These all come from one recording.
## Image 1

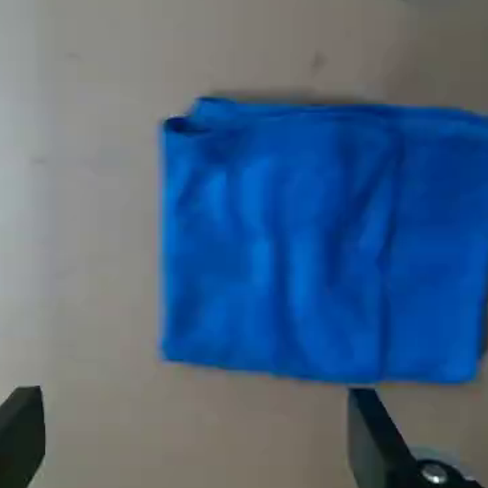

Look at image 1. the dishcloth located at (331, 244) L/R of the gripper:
right
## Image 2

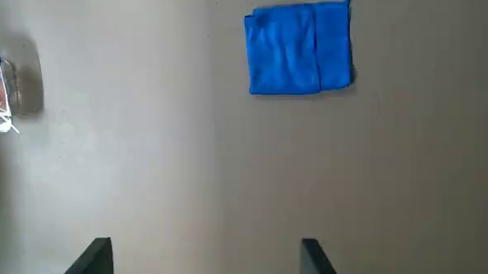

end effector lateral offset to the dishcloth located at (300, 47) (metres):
right: 0.131
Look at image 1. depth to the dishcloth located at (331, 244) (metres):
0.256
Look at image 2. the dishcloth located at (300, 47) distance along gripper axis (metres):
0.396
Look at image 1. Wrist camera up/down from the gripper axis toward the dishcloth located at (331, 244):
up
